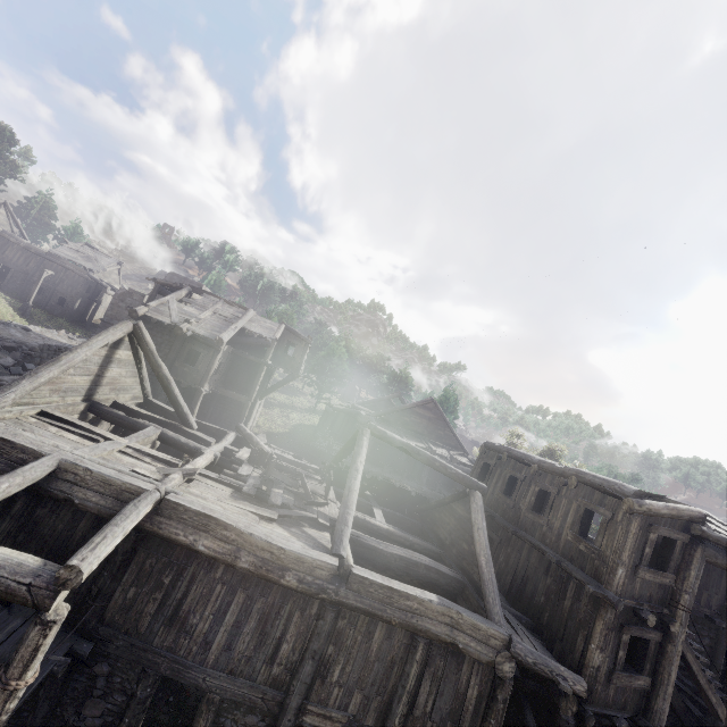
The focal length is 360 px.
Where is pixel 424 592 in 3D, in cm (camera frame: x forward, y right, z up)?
(916, 153, -577)

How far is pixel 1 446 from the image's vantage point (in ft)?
25.9

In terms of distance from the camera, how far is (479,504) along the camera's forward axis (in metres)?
13.1

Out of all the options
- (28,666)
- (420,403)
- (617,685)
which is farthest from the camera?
(420,403)

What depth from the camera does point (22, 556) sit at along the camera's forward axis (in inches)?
237

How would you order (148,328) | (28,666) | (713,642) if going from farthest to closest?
(148,328)
(713,642)
(28,666)

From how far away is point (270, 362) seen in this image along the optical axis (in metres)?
25.2

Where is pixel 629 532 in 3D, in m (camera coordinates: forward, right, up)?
(10.28, 7.53, -4.77)

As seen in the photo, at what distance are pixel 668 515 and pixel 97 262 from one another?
53.6 metres

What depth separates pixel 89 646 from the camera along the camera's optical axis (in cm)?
752

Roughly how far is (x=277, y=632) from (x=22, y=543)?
5816 mm

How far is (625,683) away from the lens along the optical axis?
9.84m

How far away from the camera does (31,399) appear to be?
32.7ft

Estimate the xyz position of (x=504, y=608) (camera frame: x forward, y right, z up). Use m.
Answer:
(11.26, 4.38, -7.58)

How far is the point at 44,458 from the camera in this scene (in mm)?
7844

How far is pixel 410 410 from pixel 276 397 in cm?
2117

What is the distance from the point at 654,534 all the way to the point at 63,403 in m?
18.0

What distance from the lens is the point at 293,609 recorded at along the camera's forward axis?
845cm

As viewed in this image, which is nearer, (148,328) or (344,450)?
(344,450)

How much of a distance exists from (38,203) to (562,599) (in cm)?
8745

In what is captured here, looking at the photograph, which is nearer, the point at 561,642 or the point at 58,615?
the point at 58,615

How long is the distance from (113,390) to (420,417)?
67.2 ft

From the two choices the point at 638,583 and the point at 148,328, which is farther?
the point at 148,328
